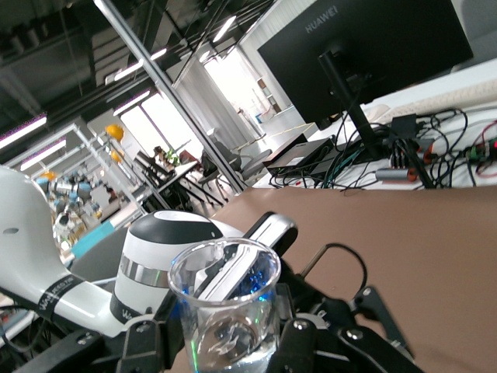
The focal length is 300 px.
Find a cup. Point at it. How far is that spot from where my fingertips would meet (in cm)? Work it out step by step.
Where the fingertips would meet: pixel (230, 297), depth: about 16.4 cm
Cup: pixel (223, 279), depth: about 16.1 cm
Ahead = object depth - fingertip depth = 16.1 - 16.4 = -0.3 cm
Right of the fingertips: about -0.4 cm
Down from the fingertips: about -1.1 cm
Straight-line distance = sqrt(ahead^2 + right^2 + down^2) = sqrt((-0.3)^2 + (-0.4)^2 + (-1.1)^2) = 1.2 cm
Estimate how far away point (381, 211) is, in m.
0.626
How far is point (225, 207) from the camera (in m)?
1.335
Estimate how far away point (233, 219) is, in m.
1.129
